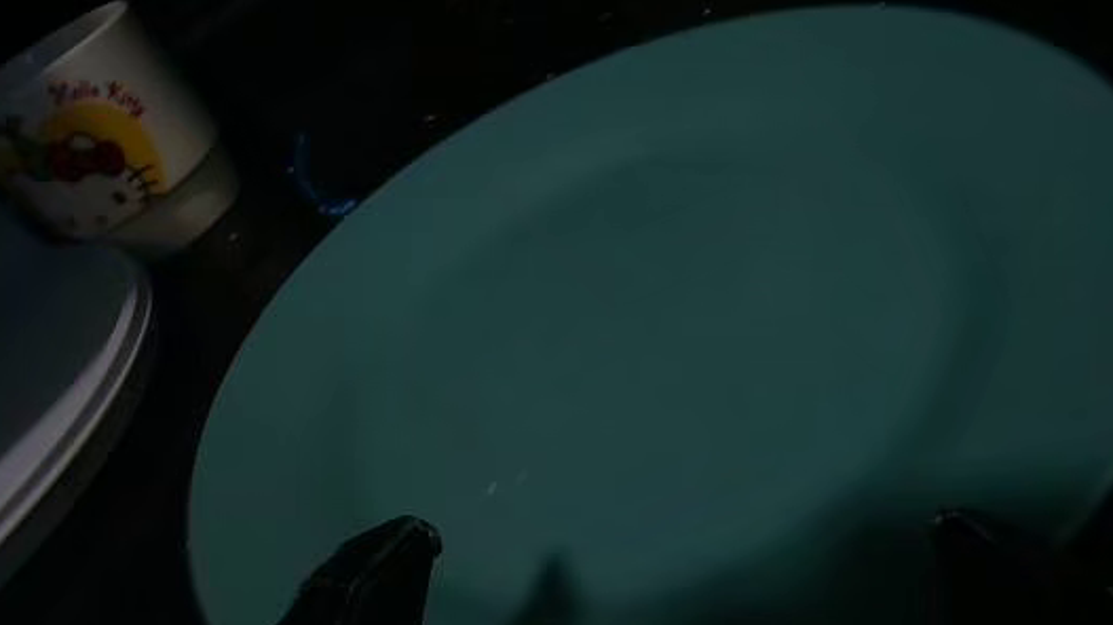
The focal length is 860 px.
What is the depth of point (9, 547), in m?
0.244
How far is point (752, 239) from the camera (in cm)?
20.0
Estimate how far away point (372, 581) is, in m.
0.090
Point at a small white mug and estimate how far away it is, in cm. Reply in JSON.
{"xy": [83, 129], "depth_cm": 32.5}
